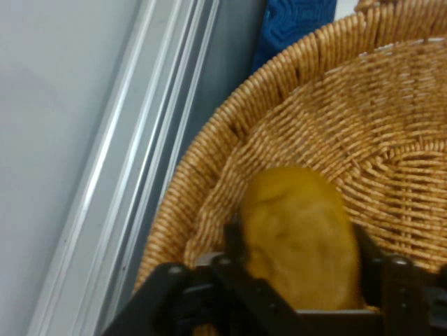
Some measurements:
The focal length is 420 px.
In camera coordinates, point <380, 236> has a depth of 0.225 meters.
